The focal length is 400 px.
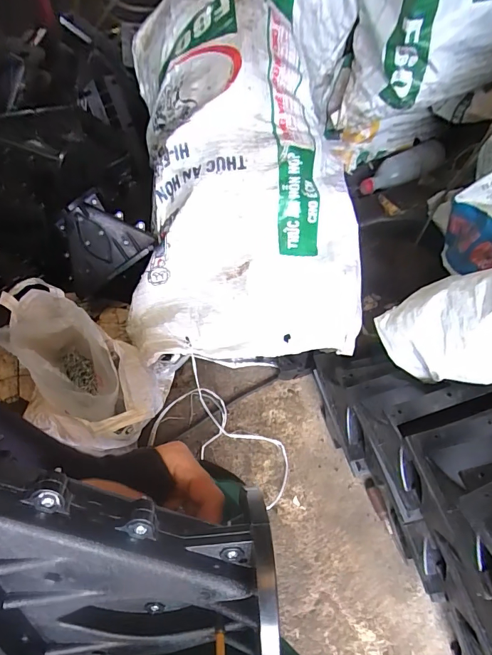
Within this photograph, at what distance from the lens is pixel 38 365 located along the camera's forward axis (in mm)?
573

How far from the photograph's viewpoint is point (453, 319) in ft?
2.20

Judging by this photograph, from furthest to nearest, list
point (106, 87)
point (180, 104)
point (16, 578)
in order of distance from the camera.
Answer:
point (106, 87)
point (180, 104)
point (16, 578)

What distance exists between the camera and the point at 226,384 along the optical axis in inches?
34.16

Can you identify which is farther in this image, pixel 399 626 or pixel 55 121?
pixel 55 121

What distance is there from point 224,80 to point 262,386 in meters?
0.57

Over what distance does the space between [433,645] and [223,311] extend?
2.346 feet

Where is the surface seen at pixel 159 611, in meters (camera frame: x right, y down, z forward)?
(-0.056, 0.186, 0.214)

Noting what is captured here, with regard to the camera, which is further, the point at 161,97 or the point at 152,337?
the point at 161,97

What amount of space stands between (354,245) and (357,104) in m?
0.44

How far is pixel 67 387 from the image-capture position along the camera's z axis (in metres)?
0.57

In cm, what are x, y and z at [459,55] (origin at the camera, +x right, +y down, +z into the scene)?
(40.4, -49.2, 103.6)

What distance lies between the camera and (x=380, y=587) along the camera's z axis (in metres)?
0.67

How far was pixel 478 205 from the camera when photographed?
0.85 m

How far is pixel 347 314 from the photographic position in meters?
0.83

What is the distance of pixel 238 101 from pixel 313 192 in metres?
0.21

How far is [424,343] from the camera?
69.6 centimetres

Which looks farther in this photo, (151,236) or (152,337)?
(151,236)

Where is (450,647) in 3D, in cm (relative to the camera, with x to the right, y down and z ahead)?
(35.3, 56.3, 61.6)

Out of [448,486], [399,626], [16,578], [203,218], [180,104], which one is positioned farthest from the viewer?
[180,104]

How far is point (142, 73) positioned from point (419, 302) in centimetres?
92.8

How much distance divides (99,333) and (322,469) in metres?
0.50

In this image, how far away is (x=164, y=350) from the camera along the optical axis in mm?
780
